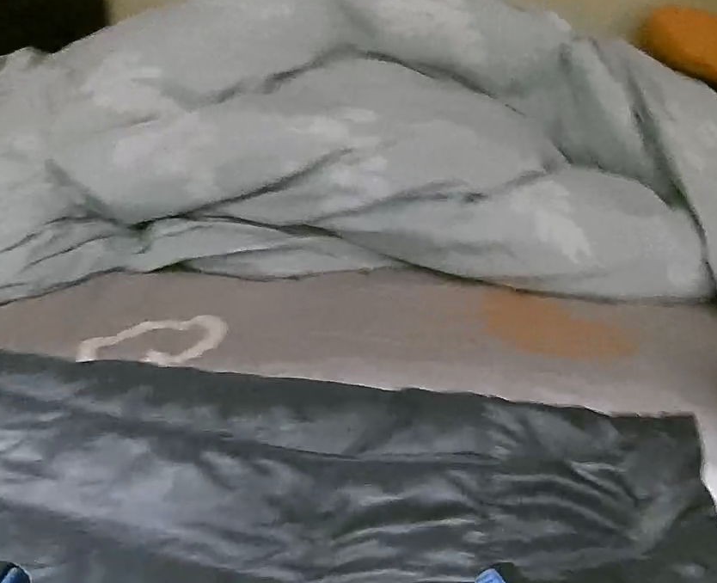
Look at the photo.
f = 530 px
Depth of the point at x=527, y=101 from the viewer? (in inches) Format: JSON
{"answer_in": 23.5}
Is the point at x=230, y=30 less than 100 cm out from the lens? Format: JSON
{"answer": true}
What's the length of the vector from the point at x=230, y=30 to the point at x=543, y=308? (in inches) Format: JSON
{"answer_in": 16.7}
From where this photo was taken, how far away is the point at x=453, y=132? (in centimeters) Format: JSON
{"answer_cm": 44.8}
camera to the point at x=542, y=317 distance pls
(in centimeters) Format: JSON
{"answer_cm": 41.4}
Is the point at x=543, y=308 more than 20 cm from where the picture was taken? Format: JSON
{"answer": true}
